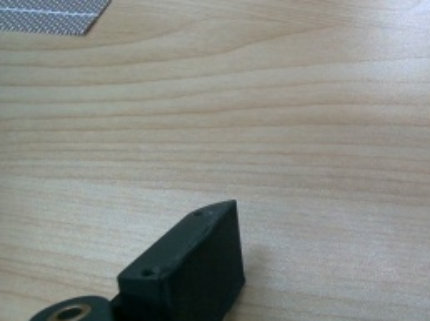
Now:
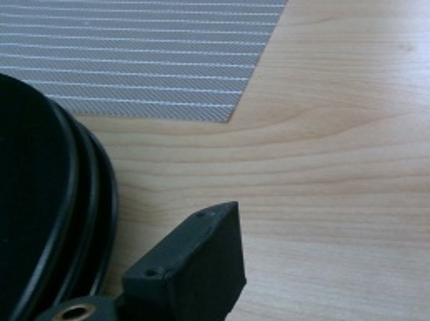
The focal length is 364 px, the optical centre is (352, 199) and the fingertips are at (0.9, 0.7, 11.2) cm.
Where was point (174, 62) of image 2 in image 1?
out of view
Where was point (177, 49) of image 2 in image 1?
out of view
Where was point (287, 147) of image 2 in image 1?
[160, 67]
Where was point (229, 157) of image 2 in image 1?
[79, 79]
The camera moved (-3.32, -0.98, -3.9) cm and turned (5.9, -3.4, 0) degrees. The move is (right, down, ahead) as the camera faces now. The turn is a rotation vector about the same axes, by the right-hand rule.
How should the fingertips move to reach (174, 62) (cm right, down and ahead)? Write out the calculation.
In image 1: out of view, so can't triangulate
Depth by eye ≈ 23.9 cm
Right of the camera ≈ -11.8 cm
Down from the camera ≈ -9.1 cm
Offset = (right, down, depth) − fingertips = (-11.8, -9.1, 23.9) − (0.9, 0.7, 11.2) = (-12.7, -9.8, 12.7) cm
If I closed now, would that point be between the fingertips? no
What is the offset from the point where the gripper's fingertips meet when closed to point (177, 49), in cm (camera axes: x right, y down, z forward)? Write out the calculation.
In image 1: out of view, so can't triangulate
Depth by eye ≈ 24.8 cm
Right of the camera ≈ -12.1 cm
Down from the camera ≈ -10.4 cm
Offset = (right, down, depth) − fingertips = (-12.1, -10.4, 24.8) − (0.9, 0.7, 11.2) = (-13.0, -11.1, 13.6) cm
If I closed now, would that point be between the fingertips? no
